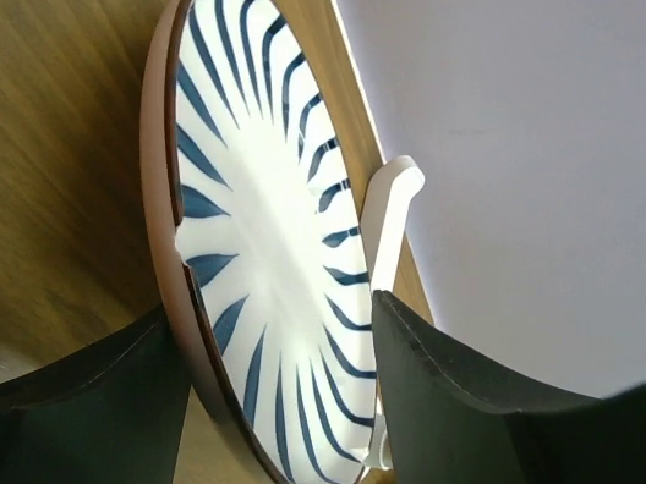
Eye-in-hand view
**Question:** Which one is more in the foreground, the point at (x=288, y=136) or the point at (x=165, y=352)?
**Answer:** the point at (x=165, y=352)

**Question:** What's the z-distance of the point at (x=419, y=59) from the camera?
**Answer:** 30.3 centimetres

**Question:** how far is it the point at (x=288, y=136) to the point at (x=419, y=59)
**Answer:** 12.9 centimetres

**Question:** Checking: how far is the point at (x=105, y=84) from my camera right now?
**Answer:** 16.3 centimetres

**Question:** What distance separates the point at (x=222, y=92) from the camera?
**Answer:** 17.2 centimetres

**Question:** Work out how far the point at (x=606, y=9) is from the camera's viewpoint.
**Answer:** 24.6 centimetres

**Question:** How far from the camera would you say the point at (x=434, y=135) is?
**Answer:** 33.7 centimetres

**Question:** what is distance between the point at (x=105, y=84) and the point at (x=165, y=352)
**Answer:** 10.4 centimetres

